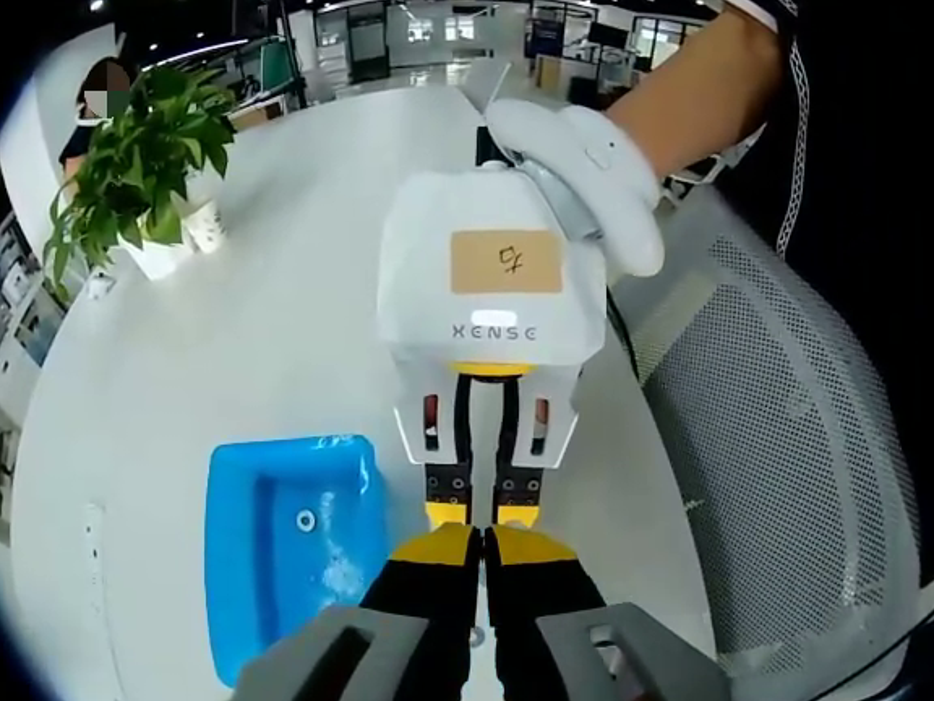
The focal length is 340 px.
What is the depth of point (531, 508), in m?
0.159
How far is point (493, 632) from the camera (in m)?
0.169
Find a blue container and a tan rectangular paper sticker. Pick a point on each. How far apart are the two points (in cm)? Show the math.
Blue container: at (299, 547), depth ≈ 19.1 cm
Tan rectangular paper sticker: at (493, 260), depth ≈ 7.5 cm
Gap in the image plane ≈ 19.6 cm
Depth gap = 19.1 - 7.5 = 11.6 cm
Straight-line distance = sqrt(gap in the image plane^2 + depth gap^2) = sqrt(19.6^2 + 11.6^2) = 22.8 cm
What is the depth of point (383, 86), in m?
3.042
